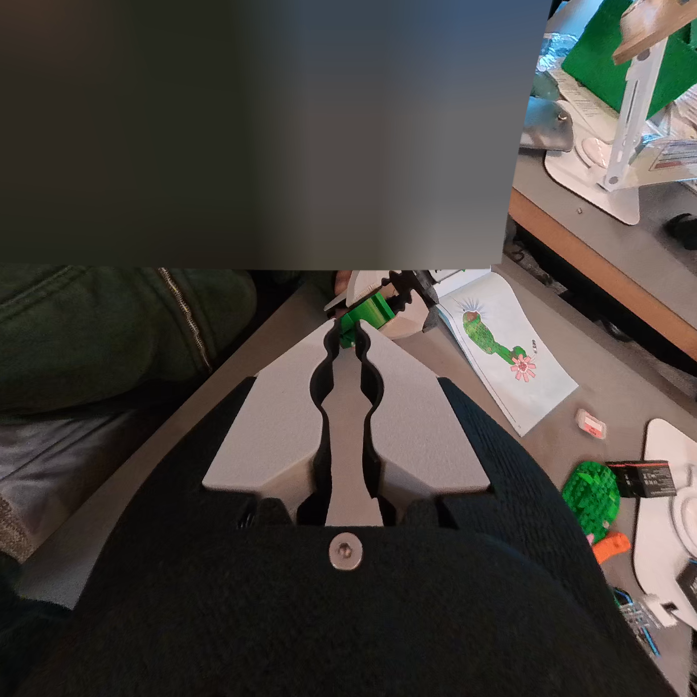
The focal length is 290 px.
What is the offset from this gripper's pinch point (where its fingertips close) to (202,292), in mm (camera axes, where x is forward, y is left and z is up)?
(92, 122, 33)

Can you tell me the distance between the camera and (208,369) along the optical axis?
0.998 ft

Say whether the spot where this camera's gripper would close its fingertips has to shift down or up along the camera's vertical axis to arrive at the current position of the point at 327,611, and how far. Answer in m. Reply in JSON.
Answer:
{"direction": "down", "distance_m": 0.053}

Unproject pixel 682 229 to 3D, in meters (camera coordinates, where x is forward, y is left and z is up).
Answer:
(0.422, -0.482, 0.171)

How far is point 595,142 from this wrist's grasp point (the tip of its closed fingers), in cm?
58.3

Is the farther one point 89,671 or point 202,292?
point 202,292

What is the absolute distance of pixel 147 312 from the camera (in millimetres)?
216

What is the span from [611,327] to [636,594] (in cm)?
37.7

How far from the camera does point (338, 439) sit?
297 millimetres

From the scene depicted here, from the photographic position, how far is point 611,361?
1.413 feet

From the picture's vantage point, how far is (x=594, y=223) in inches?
15.83

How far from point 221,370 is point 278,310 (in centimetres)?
8.9

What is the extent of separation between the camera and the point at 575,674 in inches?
1.50

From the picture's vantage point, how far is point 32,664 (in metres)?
0.161

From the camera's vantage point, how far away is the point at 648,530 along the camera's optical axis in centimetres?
34.6

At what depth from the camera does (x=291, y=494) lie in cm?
6.9

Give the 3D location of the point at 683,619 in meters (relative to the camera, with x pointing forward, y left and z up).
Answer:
(0.319, -0.365, -0.296)

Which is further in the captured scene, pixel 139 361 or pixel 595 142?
pixel 595 142

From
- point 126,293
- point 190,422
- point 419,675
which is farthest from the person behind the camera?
point 190,422

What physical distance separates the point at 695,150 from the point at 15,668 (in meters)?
0.878

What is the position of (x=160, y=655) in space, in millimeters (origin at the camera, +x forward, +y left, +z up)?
(40, 26, -42)

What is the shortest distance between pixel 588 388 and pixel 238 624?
499 millimetres

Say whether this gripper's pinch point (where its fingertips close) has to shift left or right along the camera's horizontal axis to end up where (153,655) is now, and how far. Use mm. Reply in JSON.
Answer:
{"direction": "left", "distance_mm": 26}

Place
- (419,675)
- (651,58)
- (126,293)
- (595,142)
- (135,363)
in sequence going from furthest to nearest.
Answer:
(595,142) → (651,58) → (135,363) → (126,293) → (419,675)

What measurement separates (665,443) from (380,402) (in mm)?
537

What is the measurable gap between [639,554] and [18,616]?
21.97 inches

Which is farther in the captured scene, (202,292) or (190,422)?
(190,422)
